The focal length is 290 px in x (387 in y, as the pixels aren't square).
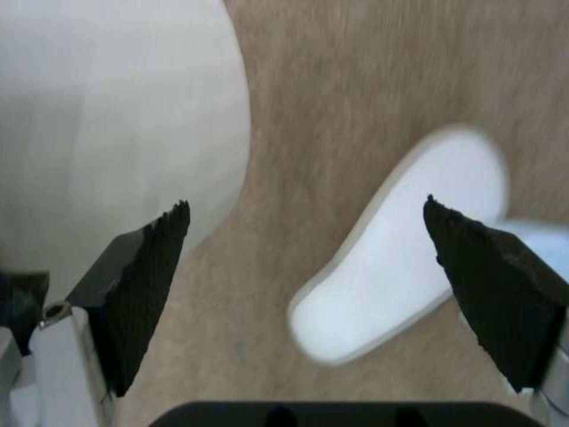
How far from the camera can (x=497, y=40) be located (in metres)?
0.311

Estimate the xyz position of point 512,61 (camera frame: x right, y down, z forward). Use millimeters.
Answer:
(238, -119, 303)

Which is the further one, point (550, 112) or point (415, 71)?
point (415, 71)

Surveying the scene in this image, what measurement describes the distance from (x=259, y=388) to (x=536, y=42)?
45.1cm

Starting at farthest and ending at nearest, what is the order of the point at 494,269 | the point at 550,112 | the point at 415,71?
the point at 415,71
the point at 550,112
the point at 494,269

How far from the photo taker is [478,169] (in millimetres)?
285

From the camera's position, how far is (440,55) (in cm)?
33.8

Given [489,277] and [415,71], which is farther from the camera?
[415,71]

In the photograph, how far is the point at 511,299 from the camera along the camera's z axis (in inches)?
3.07

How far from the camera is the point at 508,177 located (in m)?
0.293

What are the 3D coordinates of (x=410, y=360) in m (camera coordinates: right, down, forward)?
(0.140, 0.123, 0.323)

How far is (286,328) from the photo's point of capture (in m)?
0.407

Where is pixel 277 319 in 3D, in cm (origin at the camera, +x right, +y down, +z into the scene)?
(-1.1, 11.4, 41.7)

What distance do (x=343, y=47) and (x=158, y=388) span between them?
54.6 centimetres

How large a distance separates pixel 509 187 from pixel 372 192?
0.449 feet

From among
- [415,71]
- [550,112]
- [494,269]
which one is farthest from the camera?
[415,71]

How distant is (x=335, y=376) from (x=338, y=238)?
0.132 metres

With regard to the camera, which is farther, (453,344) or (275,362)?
(275,362)

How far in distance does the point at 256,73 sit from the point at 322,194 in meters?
0.188

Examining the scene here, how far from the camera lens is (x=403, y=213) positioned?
12.21 inches

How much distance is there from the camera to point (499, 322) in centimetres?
8.2

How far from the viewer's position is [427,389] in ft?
1.028

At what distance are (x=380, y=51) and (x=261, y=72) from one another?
7.14 inches
